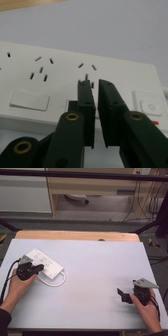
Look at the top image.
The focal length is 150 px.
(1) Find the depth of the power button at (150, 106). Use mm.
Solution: Its depth is about 133 millimeters.
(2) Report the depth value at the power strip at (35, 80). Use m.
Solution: I'd say 0.136 meters.
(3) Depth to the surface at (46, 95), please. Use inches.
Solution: Depth: 5.0 inches.
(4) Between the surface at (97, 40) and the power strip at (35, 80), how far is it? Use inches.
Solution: ~5.2 inches
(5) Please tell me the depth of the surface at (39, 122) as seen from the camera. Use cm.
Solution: It's about 11.4 centimeters away.
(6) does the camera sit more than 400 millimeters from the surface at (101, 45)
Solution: no
